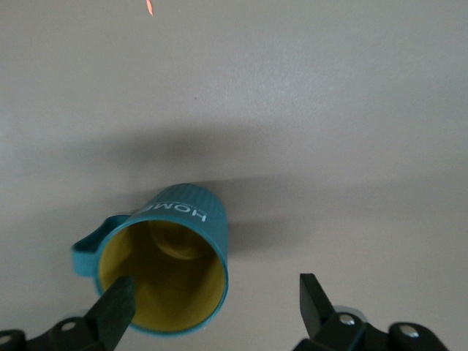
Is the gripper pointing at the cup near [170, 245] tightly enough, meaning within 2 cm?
no
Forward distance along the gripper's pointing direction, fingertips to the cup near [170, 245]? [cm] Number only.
10.3
